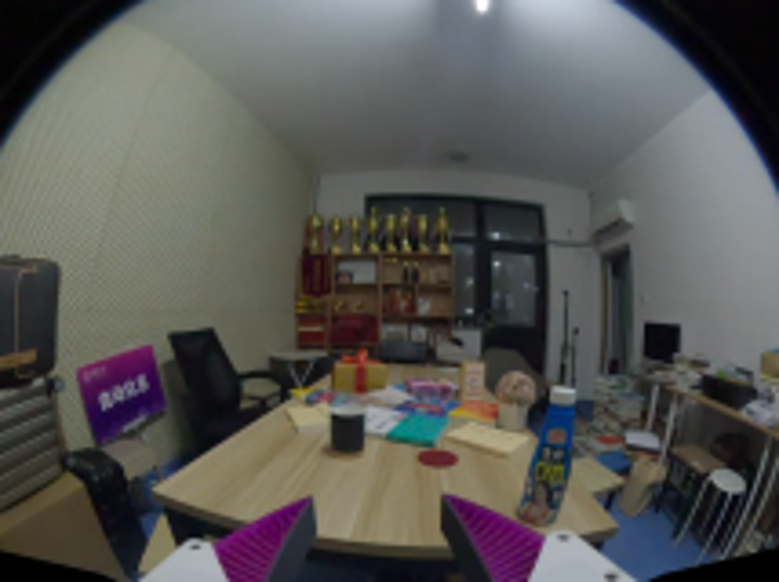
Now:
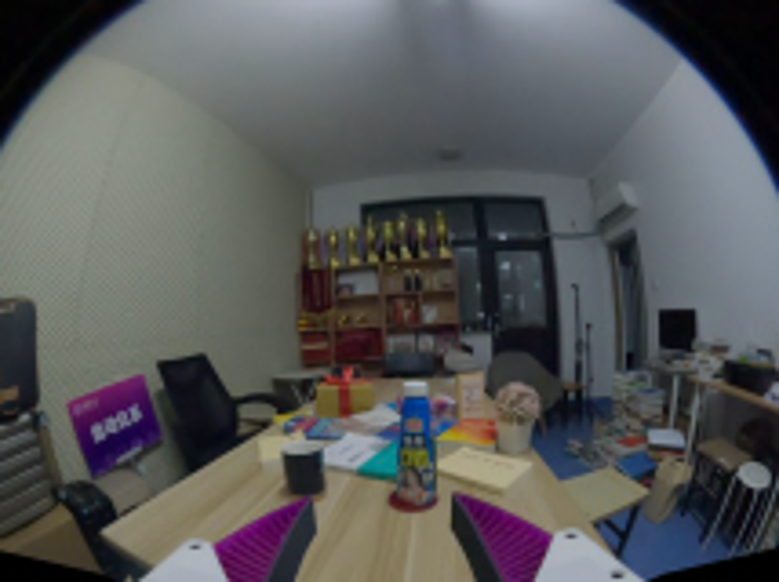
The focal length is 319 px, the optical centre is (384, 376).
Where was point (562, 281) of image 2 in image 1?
[554, 286]
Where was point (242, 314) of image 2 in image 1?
[246, 293]
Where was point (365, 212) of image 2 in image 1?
[369, 203]
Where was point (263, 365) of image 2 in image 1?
[262, 344]
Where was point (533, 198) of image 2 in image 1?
[533, 204]
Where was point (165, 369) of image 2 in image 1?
[176, 340]
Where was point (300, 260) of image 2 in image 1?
[302, 244]
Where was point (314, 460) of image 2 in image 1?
[359, 422]
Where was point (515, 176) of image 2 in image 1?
[517, 181]
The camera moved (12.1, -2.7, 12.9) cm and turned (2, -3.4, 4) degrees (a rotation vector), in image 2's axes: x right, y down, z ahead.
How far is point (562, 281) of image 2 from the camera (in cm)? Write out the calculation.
Match in image 1: (554, 286)
Lens distortion: too large to triangulate
Depth by eye ≈ 337.5 cm
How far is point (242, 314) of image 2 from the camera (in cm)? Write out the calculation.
Match in image 1: (246, 293)
Lens distortion: too large to triangulate
Depth by eye ≈ 256.9 cm
